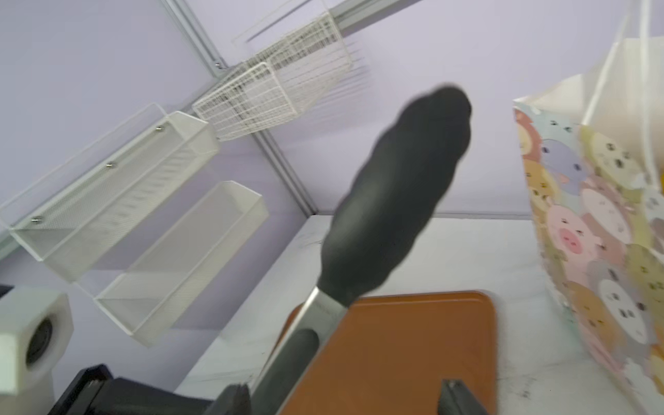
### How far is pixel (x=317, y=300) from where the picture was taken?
The camera is 0.150 m from pixel (x=317, y=300).

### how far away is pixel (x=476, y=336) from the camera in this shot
It's roughly 0.462 m from the lens.

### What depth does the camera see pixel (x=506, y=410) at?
Around 0.386 m.

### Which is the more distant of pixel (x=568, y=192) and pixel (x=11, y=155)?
The more distant is pixel (x=11, y=155).

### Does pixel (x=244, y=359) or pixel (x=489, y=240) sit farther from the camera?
Pixel (x=244, y=359) is further.

